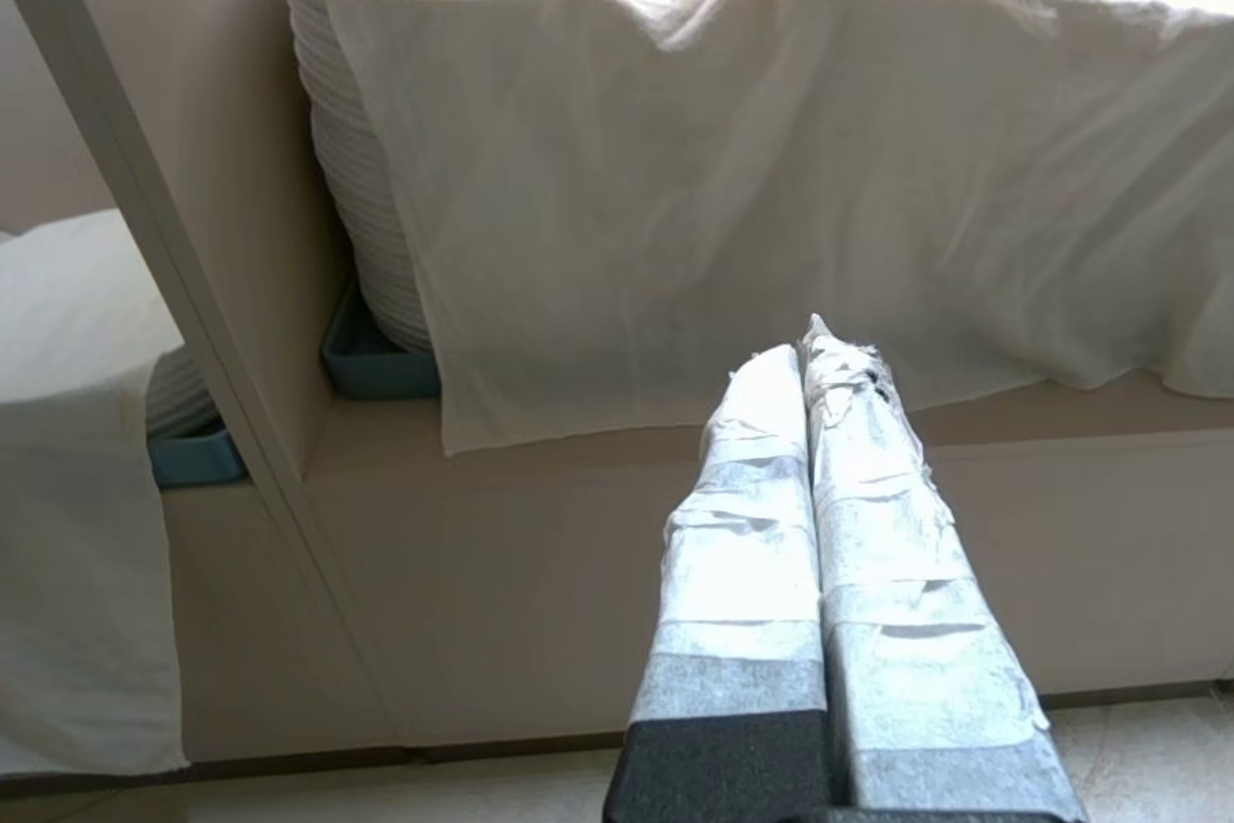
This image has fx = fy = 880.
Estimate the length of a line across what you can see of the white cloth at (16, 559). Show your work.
Actual span ≈ 41.9 cm
Edge pixels: (12, 239), (19, 772)
Span in the image = √((19 − 12)² + (772 − 239)²) = 533 px
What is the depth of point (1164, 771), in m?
0.863
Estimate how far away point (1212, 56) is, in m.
0.564
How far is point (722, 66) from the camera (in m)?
0.543
